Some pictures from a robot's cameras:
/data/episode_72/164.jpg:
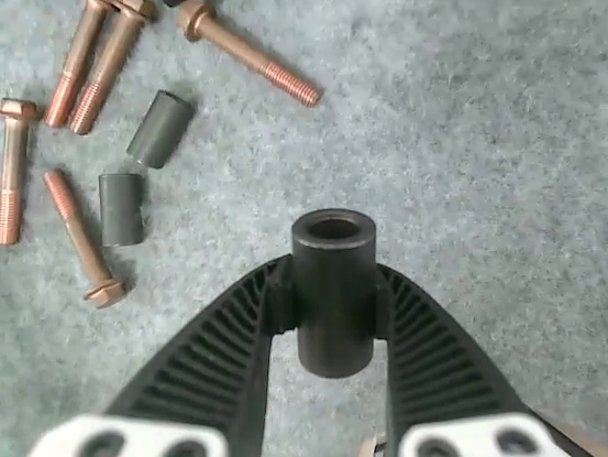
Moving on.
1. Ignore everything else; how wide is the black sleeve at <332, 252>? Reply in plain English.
The real-world width of the black sleeve at <332, 252> is close to 1.9 centimeters.
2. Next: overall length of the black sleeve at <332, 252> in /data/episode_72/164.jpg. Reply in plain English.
Lengthwise, the black sleeve at <332, 252> in /data/episode_72/164.jpg comes in at around 4.3 centimeters.
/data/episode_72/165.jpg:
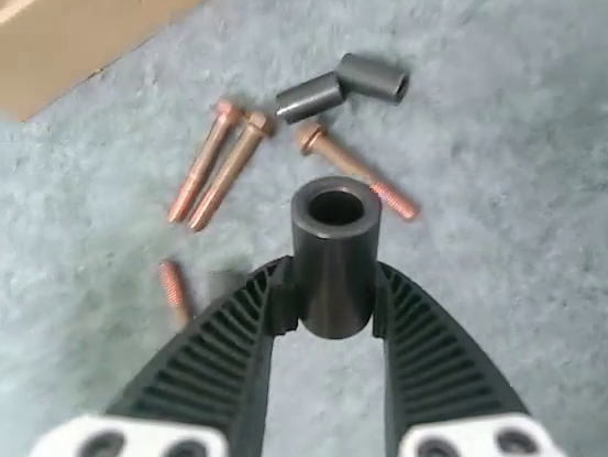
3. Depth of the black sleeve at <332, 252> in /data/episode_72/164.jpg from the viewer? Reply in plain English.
The depth of the black sleeve at <332, 252> in /data/episode_72/164.jpg is 11.2 centimeters.
